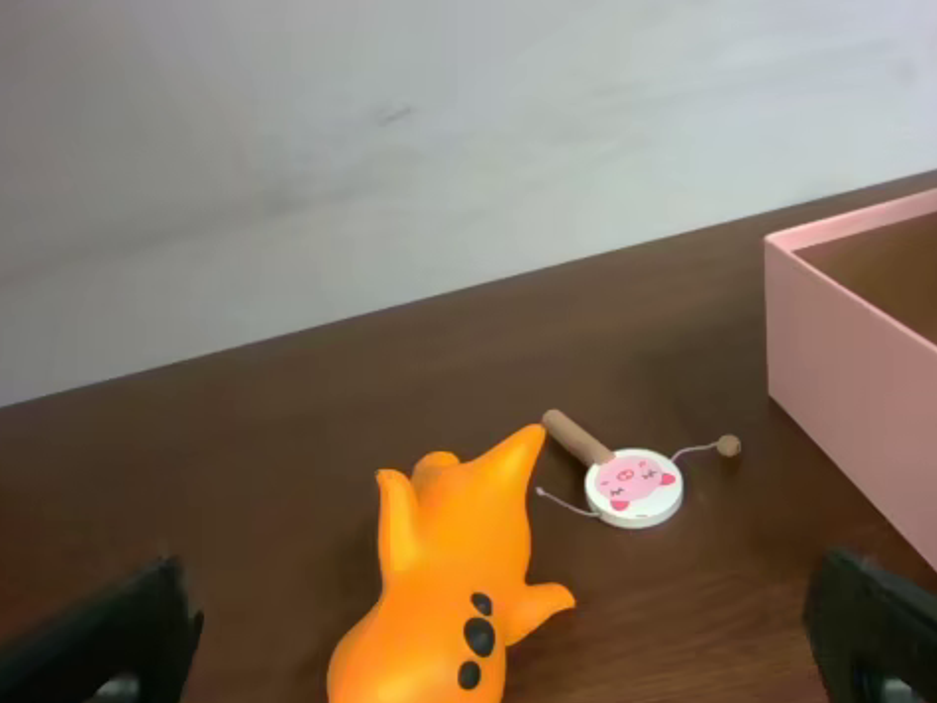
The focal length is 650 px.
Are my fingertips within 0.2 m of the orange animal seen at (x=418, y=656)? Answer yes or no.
Yes
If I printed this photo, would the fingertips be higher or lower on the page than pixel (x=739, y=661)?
Higher
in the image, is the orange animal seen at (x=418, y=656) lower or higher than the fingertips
Lower
